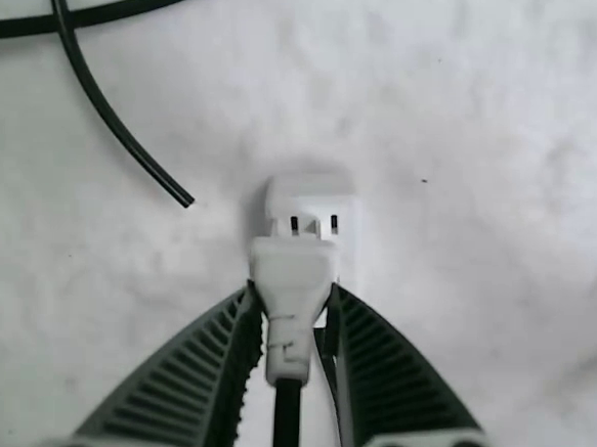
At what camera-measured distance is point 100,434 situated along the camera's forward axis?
81 mm

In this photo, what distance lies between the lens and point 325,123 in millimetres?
134

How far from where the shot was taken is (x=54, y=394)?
0.689ft

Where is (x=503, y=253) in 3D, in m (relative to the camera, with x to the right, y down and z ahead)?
(0.070, 0.010, 0.160)

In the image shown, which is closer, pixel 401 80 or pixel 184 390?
pixel 184 390

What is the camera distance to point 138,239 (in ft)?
0.534

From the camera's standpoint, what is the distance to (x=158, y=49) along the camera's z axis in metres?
0.123

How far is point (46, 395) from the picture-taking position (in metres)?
0.211

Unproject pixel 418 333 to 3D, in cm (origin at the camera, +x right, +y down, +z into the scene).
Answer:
(4.6, 4.3, 18.2)

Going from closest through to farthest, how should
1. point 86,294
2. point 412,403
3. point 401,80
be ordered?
1. point 412,403
2. point 401,80
3. point 86,294

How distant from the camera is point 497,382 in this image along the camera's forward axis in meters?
0.197

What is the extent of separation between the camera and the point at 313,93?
12.8 centimetres

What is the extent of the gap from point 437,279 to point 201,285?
86mm

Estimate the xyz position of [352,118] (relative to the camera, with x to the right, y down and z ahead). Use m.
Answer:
(0.016, -0.030, 0.133)

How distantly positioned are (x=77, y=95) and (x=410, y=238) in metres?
0.113

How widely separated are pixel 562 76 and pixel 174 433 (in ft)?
0.420

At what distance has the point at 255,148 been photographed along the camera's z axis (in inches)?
5.49

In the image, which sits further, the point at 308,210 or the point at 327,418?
the point at 327,418

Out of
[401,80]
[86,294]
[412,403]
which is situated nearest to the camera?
[412,403]

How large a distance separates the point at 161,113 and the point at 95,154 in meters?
0.027

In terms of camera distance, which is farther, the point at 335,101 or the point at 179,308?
the point at 179,308

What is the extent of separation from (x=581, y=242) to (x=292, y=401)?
0.113m

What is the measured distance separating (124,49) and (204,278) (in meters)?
0.083
